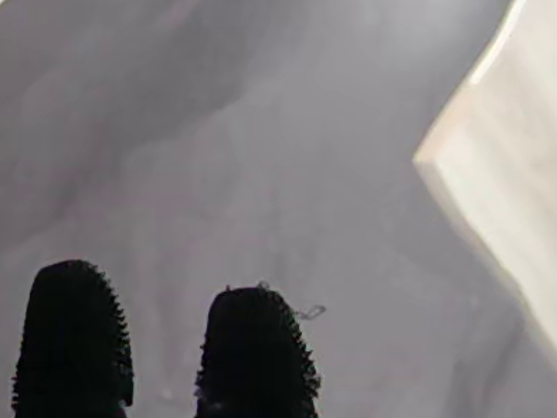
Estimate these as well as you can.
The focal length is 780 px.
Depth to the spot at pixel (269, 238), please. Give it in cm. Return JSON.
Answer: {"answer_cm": 75.7}
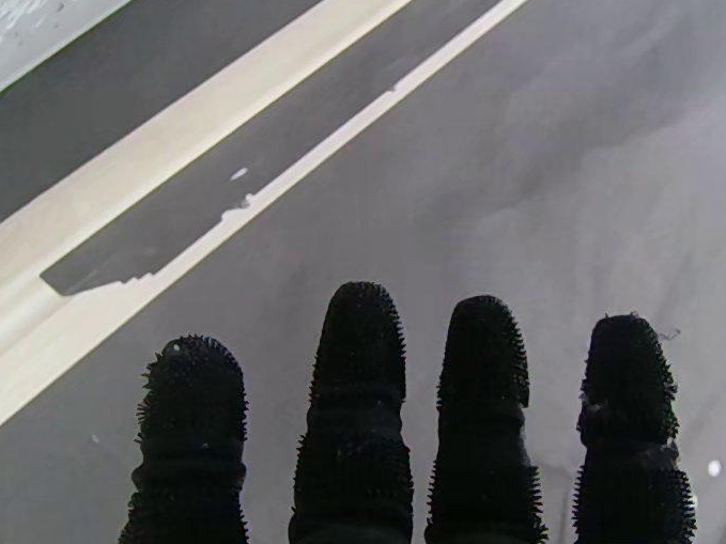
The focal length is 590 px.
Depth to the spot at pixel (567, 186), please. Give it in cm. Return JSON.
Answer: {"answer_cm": 59.7}
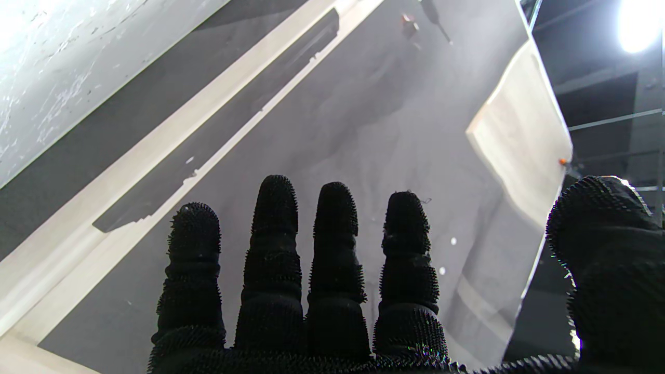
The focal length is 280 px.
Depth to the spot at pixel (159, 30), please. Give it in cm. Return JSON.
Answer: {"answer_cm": 37.2}
